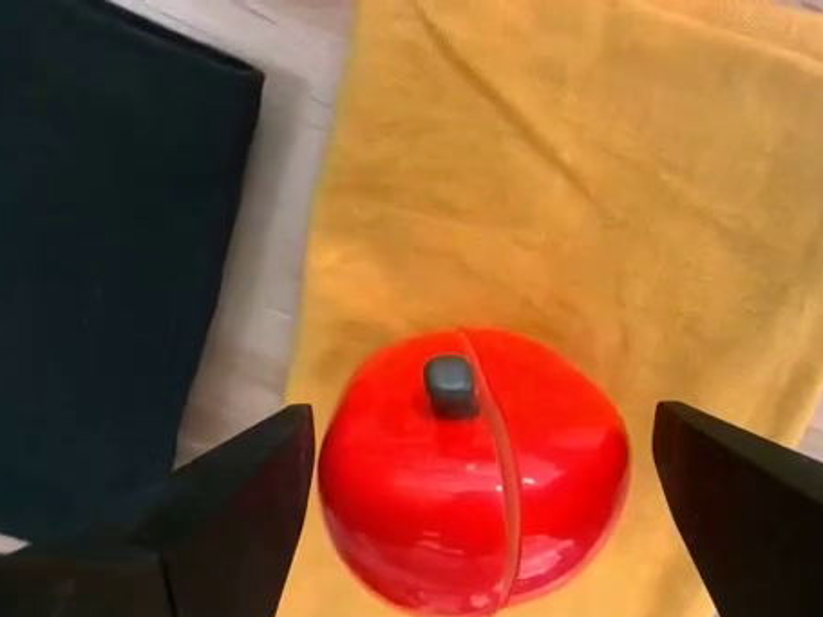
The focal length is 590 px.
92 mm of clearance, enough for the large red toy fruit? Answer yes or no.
yes
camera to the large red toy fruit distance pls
The range from the camera to the large red toy fruit is 95 mm.
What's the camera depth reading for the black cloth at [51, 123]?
The distance from the camera to the black cloth at [51, 123] comes out to 121 mm.
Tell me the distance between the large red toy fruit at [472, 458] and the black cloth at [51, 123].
The real-world distance between the large red toy fruit at [472, 458] and the black cloth at [51, 123] is approximately 110 mm.
